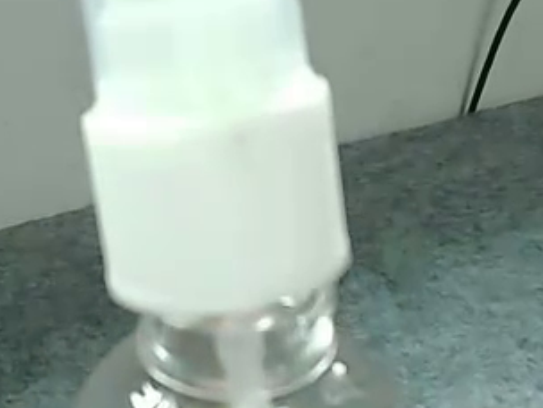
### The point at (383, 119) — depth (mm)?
406mm

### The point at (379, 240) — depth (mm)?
325mm

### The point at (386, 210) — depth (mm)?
344mm

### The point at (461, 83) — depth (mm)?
419mm

